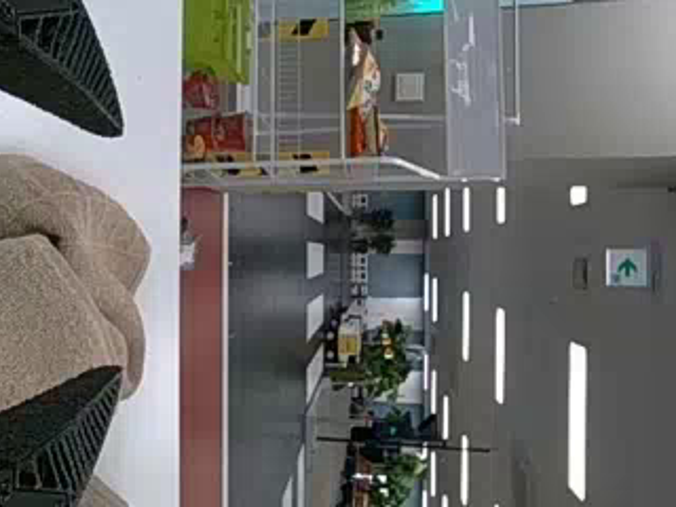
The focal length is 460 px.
The depth of the spot at x=522, y=58 is seven feet.
The spot at x=423, y=438 is at a depth of twenty-two feet.
In camera coordinates, the spot at x=205, y=260 has a depth of nine feet.
The distance from the spot at x=476, y=404 to the towel @ x=26, y=326 is twenty-seven feet.
